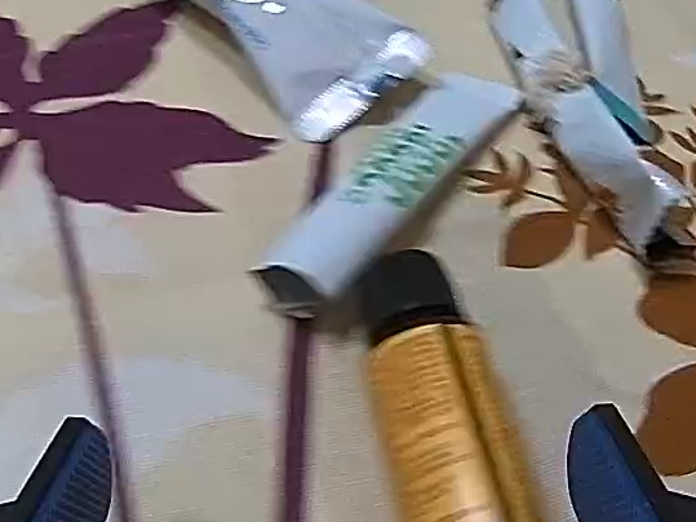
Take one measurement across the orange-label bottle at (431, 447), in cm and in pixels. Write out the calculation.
Real span ≈ 2.3 cm
Edges: (385, 463), (514, 421)
Span in the image = sqrt((514 - 385)^2 + (463 - 421)^2) = 136 px
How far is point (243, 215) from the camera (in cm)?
18.3
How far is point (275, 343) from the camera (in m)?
0.160
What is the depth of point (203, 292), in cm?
16.8
